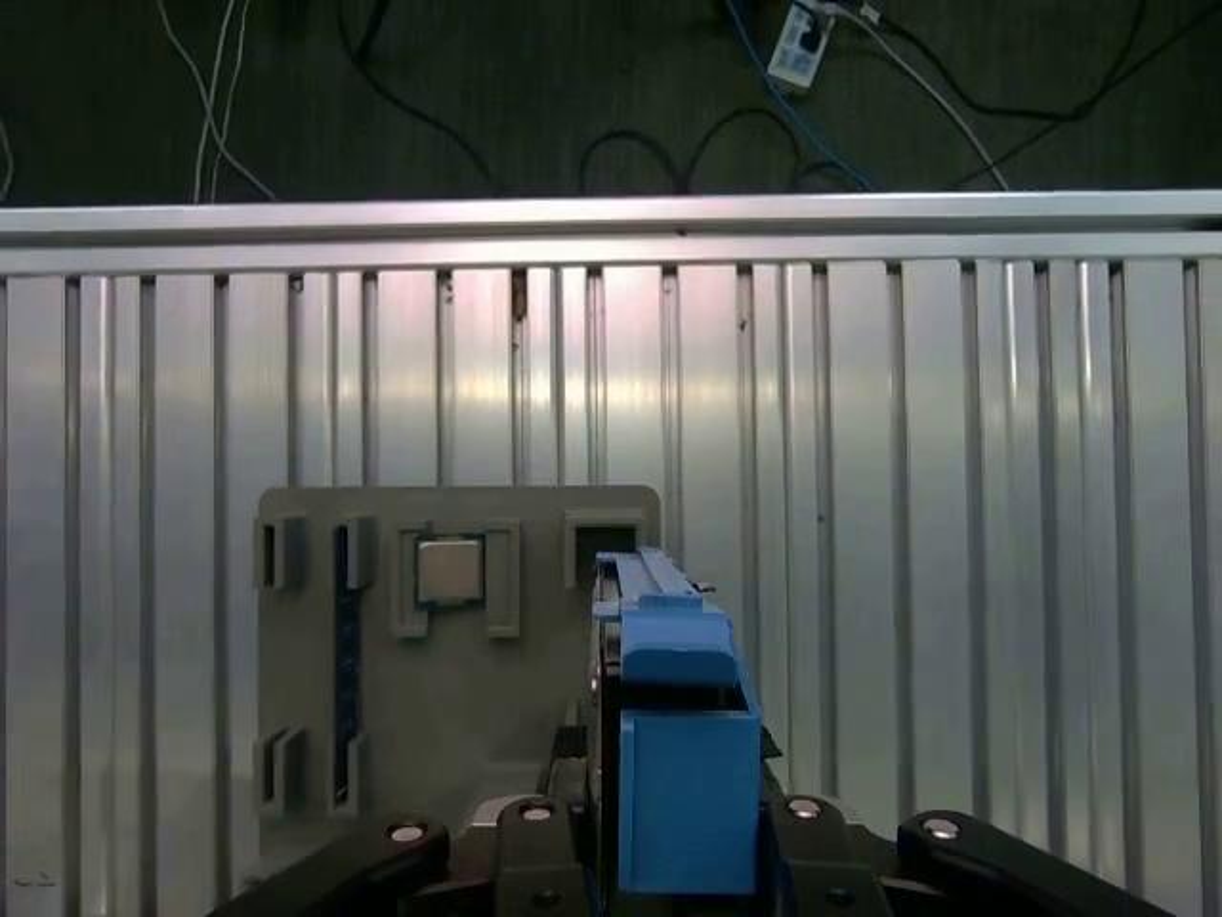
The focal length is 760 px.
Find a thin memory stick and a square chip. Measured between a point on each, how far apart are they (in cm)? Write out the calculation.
Thin memory stick: at (354, 660), depth: about 38.5 cm
Square chip: at (453, 566), depth: about 38.2 cm
Difference across the image: about 7.1 cm
Depth difference = 38.5 - 38.2 = 0.3 cm
Straight-line distance = sqrt(difference across the image^2 + depth difference^2) = sqrt(7.1^2 + 0.3^2) = 7.1 cm
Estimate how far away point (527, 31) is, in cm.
126.6
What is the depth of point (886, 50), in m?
1.26
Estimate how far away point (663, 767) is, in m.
0.11
